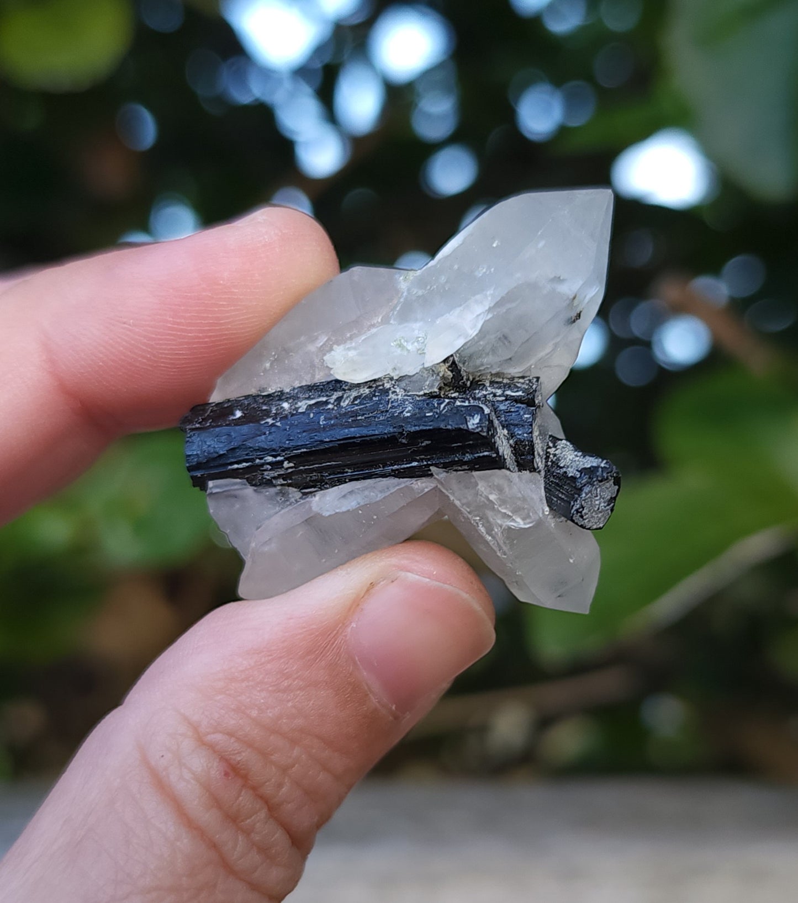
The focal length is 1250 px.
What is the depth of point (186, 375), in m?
0.140
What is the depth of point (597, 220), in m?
0.121
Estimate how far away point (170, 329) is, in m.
0.136
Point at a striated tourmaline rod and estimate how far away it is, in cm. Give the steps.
Location: (394, 441)
Edges: (184, 426), (614, 469)
Apparent size = √((614 − 184)² + (469 − 426)²) = 432 px
True size ≈ 4.2 cm
Distance from the camera = focal length × true size / apparent size = 1250 × 4.2 / 432 = 12.2 cm
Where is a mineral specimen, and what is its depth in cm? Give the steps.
Location: (423, 409)
Edges: (228, 532), (600, 297)
Apparent size = √((600 − 228)² + (532 − 297)²) = 440 px
True size ≈ 4.3 cm
Distance from the camera = focal length × true size / apparent size = 1250 × 4.3 / 440 = 12.2 cm
